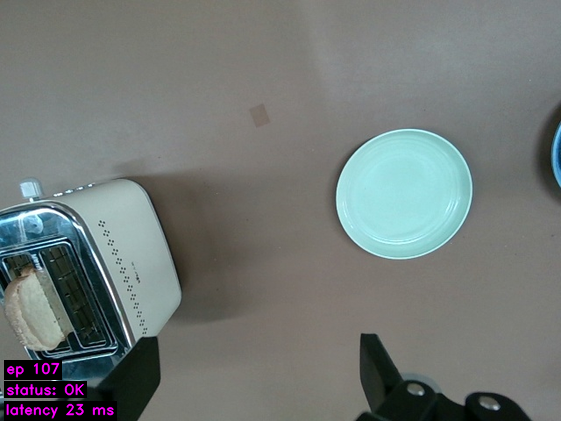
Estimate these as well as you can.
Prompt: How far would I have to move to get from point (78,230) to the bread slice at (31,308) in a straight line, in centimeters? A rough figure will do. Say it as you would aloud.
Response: Eleven centimetres

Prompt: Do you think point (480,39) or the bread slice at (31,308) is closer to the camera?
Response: The bread slice at (31,308)

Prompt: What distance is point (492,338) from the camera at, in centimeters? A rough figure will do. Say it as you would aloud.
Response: Fifty-eight centimetres

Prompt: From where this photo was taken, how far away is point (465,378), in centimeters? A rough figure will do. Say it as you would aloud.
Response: Sixty-one centimetres

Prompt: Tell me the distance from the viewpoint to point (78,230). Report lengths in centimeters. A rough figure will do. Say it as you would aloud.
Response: Thirty-nine centimetres

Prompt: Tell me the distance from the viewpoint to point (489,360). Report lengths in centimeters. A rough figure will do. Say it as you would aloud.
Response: Fifty-nine centimetres

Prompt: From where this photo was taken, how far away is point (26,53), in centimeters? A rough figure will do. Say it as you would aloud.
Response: Fifty-two centimetres

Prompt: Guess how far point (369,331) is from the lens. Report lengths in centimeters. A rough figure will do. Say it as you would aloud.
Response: Sixty centimetres

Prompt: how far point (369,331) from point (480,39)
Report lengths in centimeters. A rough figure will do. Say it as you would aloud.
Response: Forty-nine centimetres

